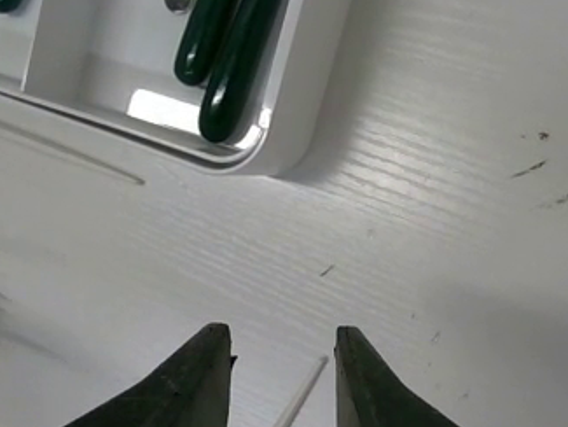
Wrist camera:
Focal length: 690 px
Compute the depth of point (367, 65) in camera coordinates. Measure in mm. Format: JSON -> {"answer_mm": 248}
Would you say point (390, 205) is behind point (105, 165), depth-wise, from the camera's view? Format: JSON -> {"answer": false}
What's the z-distance of point (117, 231) from the camera, in mm? Format: JSON -> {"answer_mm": 294}
please estimate depth for point (409, 63)
Measure in mm. Format: JSON -> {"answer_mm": 242}
What's the camera depth reading for point (93, 263), in mm? Format: JSON -> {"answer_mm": 299}
